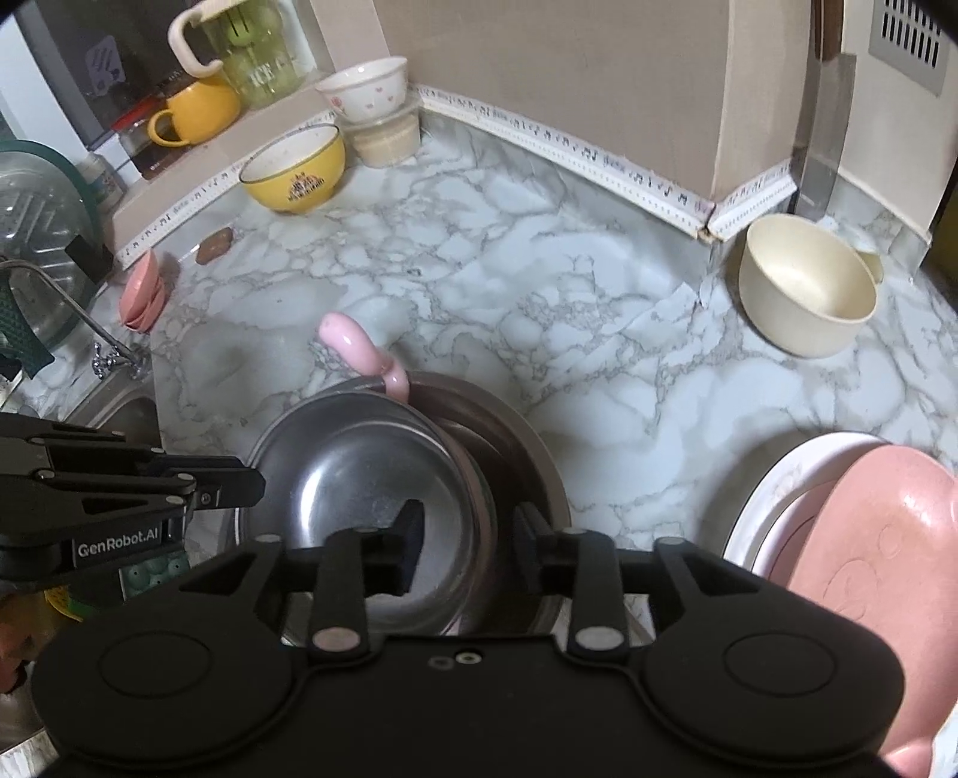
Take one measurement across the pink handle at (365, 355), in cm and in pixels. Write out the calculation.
Physical span ≈ 5.4 cm
Edges: (323, 317), (409, 395)
Span in pixels = √((409 - 323)² + (395 - 317)²) = 116 px
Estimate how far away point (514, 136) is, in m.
0.372
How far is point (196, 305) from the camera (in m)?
0.430
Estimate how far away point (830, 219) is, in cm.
32.8
